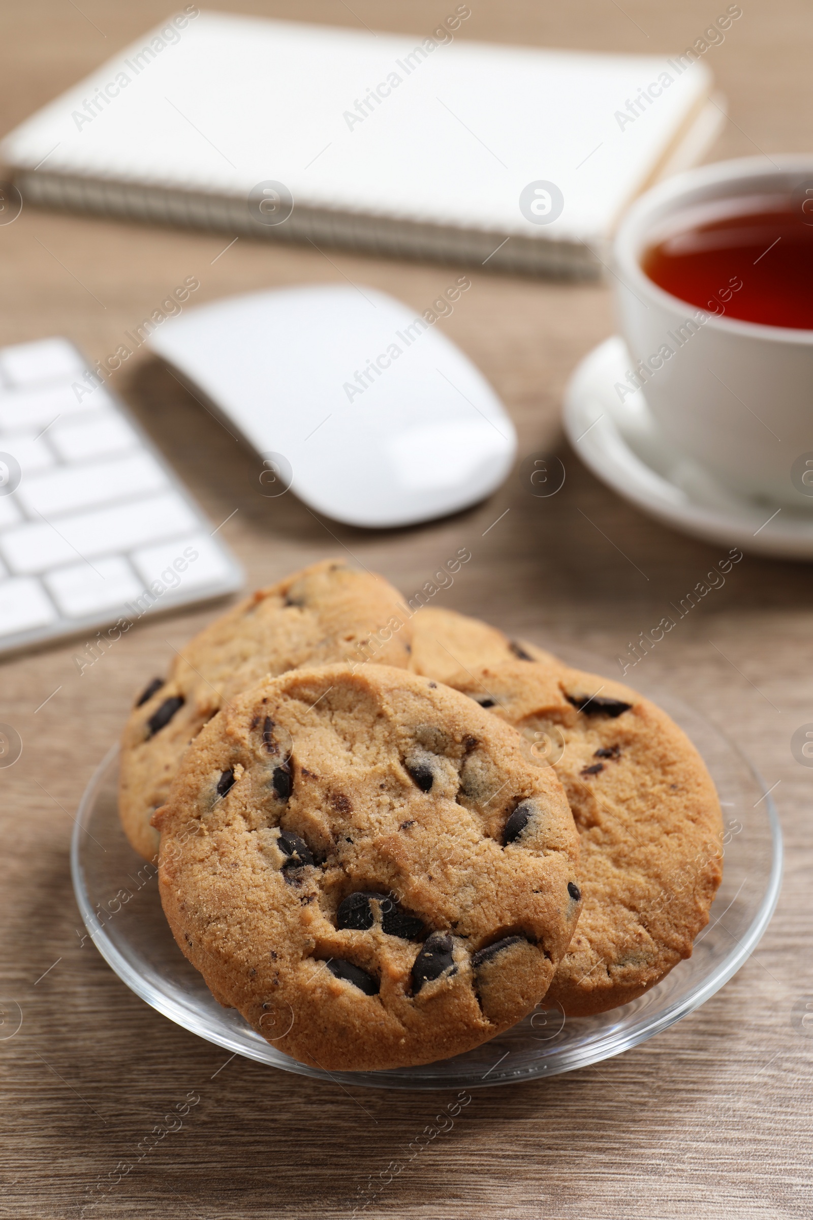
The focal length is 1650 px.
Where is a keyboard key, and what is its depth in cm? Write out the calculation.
Pixel: (90, 485)
Edges: (20, 499), (162, 471)
Span in the image = √((162 - 20)² + (499 - 471)²) = 145 px
True span ≈ 3.9 cm
Distance from the camera = focal length × true span / span in the image = 1650 × 3.9 / 145 = 44.4 cm
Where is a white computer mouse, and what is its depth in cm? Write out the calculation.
Pixel: (346, 401)
Edges: (171, 317), (507, 471)
Span in the image = √((507 - 171)² + (471 - 317)²) = 370 px
True span ≈ 10.5 cm
Distance from the camera = focal length × true span / span in the image = 1650 × 10.5 / 370 = 46.8 cm
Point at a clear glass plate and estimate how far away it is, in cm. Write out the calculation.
Pixel: (505, 1057)
Edges: (100, 949), (768, 920)
Span in the image = √((768 - 100)² + (949 - 920)²) = 669 px
True span ≈ 12.7 cm
Distance from the camera = focal length × true span / span in the image = 1650 × 12.7 / 669 = 31.3 cm
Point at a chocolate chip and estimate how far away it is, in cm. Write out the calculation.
Pixel: (389, 915)
Edges: (339, 906), (422, 926)
Span in the image = √((422 - 339)² + (926 - 906)²) = 85 px
True span ≈ 1.5 cm
Distance from the camera = focal length × true span / span in the image = 1650 × 1.5 / 85 = 29.1 cm
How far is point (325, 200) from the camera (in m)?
0.568
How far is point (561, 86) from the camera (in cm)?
63.0
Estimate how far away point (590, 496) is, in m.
0.460
